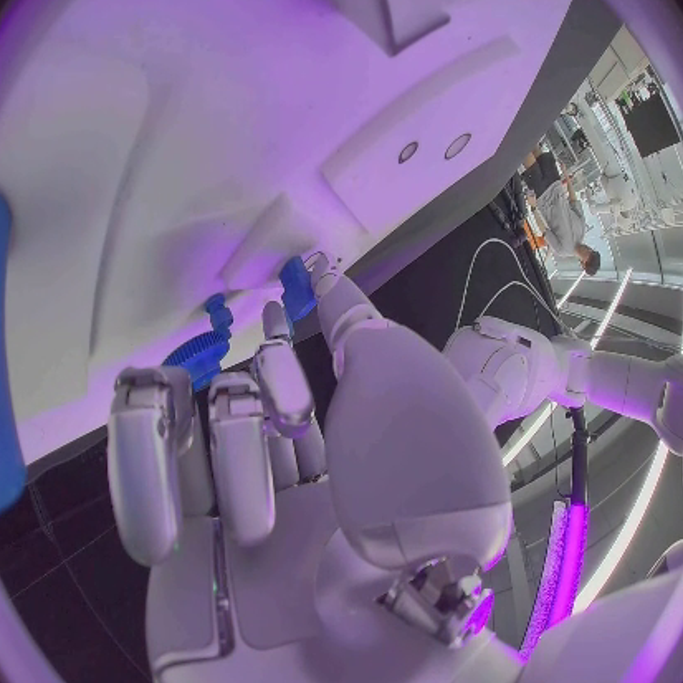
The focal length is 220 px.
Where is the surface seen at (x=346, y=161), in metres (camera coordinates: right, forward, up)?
(0.002, 0.086, 0.063)

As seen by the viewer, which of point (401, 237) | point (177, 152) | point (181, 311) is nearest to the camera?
point (177, 152)

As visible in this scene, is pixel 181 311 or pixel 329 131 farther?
pixel 181 311

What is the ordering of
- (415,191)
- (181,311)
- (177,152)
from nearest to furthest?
(177,152) < (181,311) < (415,191)

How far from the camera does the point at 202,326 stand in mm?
139

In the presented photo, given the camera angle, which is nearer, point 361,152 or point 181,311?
point 361,152

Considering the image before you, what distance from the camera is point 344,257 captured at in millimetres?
192

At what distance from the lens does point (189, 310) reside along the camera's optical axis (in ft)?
0.361

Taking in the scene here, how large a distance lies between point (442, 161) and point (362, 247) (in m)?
0.101

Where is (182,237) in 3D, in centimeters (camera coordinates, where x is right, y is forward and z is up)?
(-5.9, 6.7, 3.2)

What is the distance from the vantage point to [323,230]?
130 mm

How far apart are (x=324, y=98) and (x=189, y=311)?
11.2 centimetres

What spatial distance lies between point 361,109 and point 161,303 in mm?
112

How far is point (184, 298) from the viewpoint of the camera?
0.098 metres

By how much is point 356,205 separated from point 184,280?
98 mm

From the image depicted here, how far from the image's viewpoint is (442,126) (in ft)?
0.291

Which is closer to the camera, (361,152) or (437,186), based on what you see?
(361,152)

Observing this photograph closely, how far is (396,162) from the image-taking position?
0.101 meters

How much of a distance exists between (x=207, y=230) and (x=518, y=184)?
737mm

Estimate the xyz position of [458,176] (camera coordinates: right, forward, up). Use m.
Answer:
(0.113, 0.176, 0.128)

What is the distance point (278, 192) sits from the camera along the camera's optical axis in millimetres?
85

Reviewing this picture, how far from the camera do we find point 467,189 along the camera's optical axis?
0.834 ft
